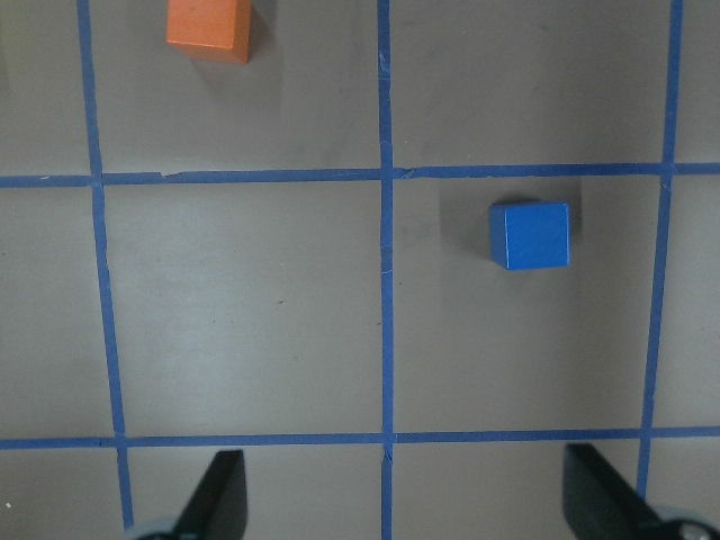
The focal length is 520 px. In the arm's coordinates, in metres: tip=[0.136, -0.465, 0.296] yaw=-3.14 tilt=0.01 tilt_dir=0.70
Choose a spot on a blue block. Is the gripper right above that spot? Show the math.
Blue block: at (529, 231)
Spot straight below the gripper: (380, 301)
Offset right in the image ≈ 0.114 m
Offset up in the image ≈ 0.062 m
Image right, in the arm's axes = (cos(yaw), sin(yaw)) = (cos(-3.14), sin(-3.14)) = (-1.000, -0.002)
Image up, in the arm's axes = (-sin(yaw), cos(yaw)) = (0.002, -1.000)
Move = offset right × image right + offset up × image up = 0.114 × (-1.000, -0.002) + 0.062 × (0.002, -1.000) = (-0.114, -0.062) m
Goal = tip + move = (0.136, -0.465) + (-0.114, -0.062) = (0.022, -0.527) m
Length of the move = √((-0.114)² + (-0.062)²) = 0.130 m
Lined up (within 0.02 m)? 0.130 ≥ 0.02, so no
